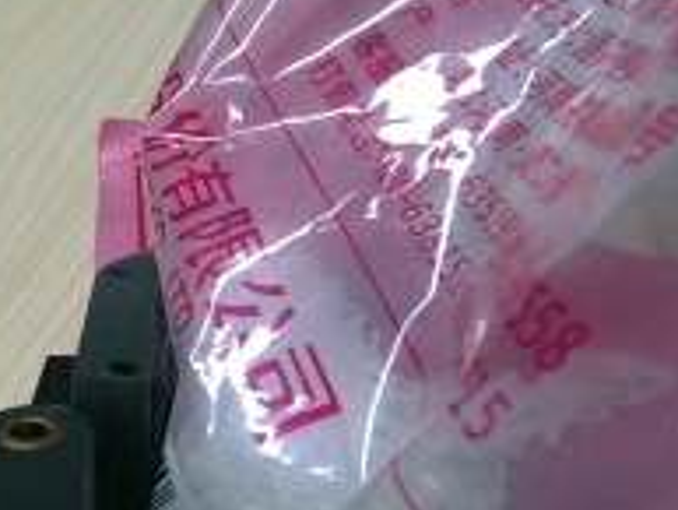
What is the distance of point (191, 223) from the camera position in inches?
4.55

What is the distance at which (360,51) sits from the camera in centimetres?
12.3

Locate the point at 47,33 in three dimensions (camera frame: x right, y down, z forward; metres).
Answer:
(-0.117, -0.090, 0.300)

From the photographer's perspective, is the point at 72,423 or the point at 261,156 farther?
the point at 261,156

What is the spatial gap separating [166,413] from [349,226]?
3.5 cm

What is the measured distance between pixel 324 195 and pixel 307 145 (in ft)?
0.040

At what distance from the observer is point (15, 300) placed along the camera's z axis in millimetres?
223

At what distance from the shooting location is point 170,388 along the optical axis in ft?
0.311

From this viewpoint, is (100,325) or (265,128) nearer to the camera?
(100,325)

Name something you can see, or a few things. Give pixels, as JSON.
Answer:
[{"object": "see-through plastic bag", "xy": [539, 251]}]

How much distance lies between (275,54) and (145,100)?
13.8cm

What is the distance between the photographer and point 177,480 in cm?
8.7

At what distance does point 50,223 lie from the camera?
0.782 ft

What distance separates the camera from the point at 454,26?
0.367 feet

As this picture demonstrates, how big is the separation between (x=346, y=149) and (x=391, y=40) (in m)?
0.018

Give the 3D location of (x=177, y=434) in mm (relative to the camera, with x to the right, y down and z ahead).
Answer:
(-20, 22, 91)

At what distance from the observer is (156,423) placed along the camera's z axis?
88 millimetres
